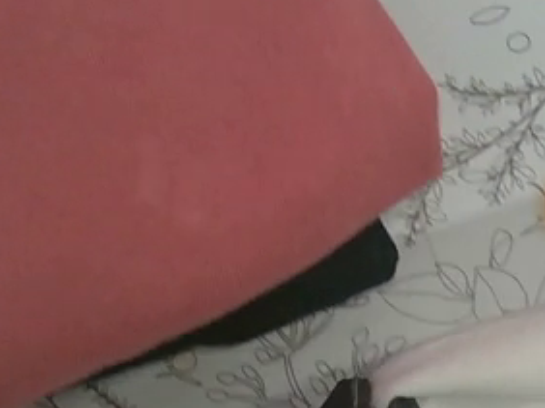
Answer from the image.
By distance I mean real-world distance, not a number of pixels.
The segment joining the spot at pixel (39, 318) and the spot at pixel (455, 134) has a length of 4.8 inches.
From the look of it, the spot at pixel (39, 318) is 5.8 inches from the camera.
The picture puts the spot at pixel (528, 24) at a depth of 8.5 inches.
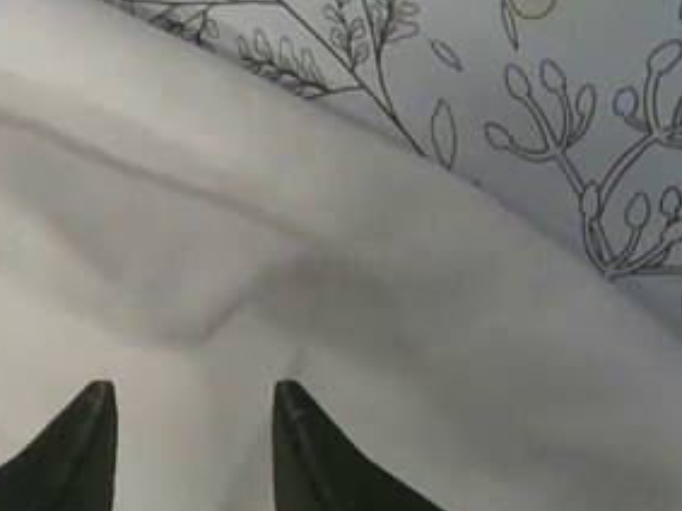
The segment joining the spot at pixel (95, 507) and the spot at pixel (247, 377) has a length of 2.5 inches.
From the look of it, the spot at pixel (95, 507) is 4.5 inches from the camera.
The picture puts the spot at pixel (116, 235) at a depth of 6.9 inches.
